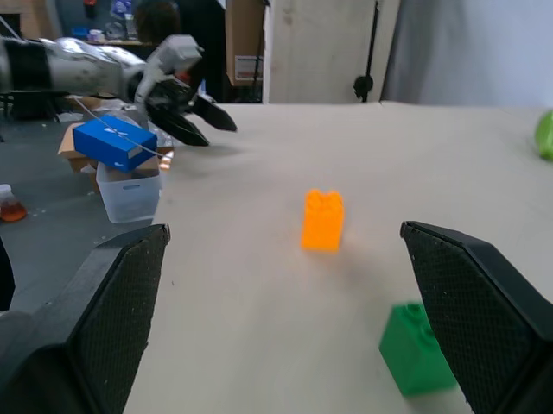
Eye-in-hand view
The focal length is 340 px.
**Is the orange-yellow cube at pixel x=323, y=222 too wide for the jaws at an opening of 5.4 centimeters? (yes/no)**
no

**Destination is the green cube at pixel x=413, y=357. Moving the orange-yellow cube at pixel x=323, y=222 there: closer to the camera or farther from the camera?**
closer

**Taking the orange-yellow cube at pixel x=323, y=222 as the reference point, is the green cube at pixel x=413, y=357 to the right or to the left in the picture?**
right

